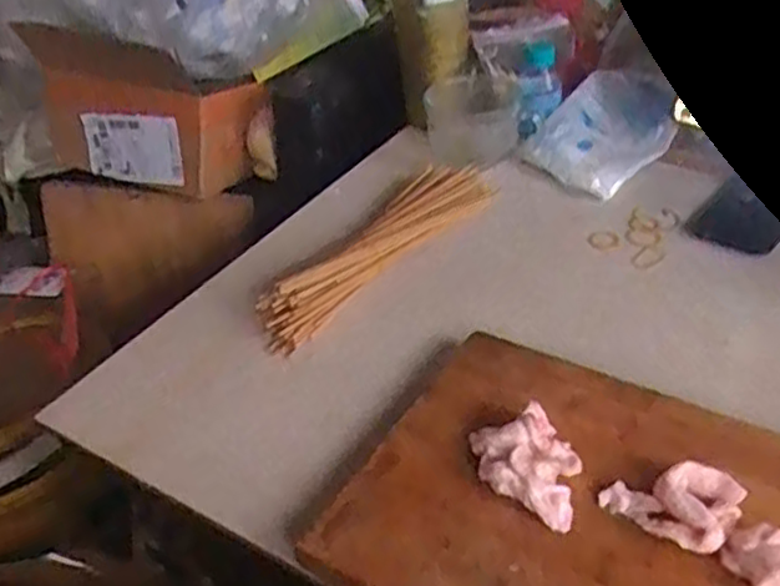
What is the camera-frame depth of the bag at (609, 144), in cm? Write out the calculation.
Edge pixels: (656, 80), (560, 183)
Physical span across the line of sight ≈ 13.2 cm
Apparent span = sqrt((656 - 560)^2 + (183 - 80)^2) = 141 px
Focal length ≈ 820 px
Depth = focal length * physical span / apparent span = 820 * 13.2 / 141 = 76.8 cm
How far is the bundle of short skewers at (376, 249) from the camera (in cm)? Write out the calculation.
Edge pixels: (264, 332), (477, 169)
Physical span across the line of sight ≈ 21.9 cm
Apparent span = sqrt((477 - 264)^2 + (332 - 169)^2) = 268 px
Depth = focal length * physical span / apparent span = 820 * 21.9 / 268 = 67.0 cm
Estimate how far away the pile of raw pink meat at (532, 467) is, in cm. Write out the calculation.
Edge pixels: (488, 426), (568, 531)
Physical span across the line of sight ≈ 7.5 cm
Apparent span = sqrt((568 - 488)^2 + (531 - 426)^2) = 132 px
Depth = focal length * physical span / apparent span = 820 * 7.5 / 132 = 46.6 cm
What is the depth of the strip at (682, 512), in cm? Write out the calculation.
Edge pixels: (600, 490), (722, 546)
Physical span across the line of sight ≈ 7.3 cm
Apparent span = sqrt((722 - 600)^2 + (546 - 490)^2) = 134 px
Depth = focal length * physical span / apparent span = 820 * 7.3 / 134 = 44.7 cm
